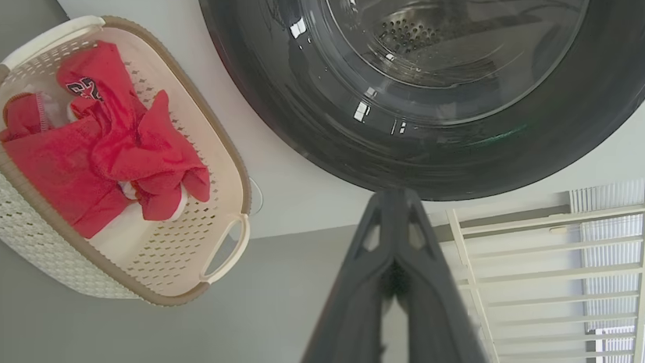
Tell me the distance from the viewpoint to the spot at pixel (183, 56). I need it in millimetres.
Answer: Approx. 494 millimetres
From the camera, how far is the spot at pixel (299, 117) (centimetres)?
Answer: Approx. 46 centimetres
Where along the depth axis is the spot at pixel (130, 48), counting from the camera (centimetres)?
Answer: Approx. 46 centimetres
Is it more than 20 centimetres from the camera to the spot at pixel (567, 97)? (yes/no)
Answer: Yes
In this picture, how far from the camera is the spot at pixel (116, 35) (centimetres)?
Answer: Approx. 44 centimetres
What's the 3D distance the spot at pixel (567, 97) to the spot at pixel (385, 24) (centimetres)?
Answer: Approx. 22 centimetres
